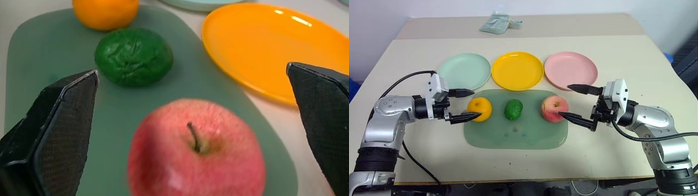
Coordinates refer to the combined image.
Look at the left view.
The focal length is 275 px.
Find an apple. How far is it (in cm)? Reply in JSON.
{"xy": [197, 163], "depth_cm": 13.0}
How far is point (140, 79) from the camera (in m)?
0.252
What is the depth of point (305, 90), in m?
0.089
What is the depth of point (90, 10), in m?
0.305
